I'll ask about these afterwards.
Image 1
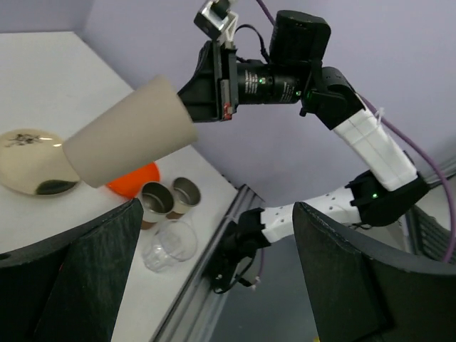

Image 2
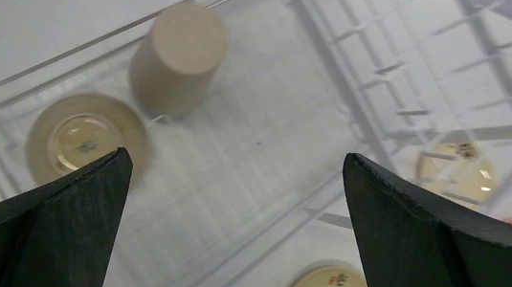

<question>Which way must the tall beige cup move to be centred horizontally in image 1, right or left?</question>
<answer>right</answer>
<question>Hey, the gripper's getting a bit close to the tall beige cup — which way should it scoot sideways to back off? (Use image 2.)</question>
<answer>right</answer>
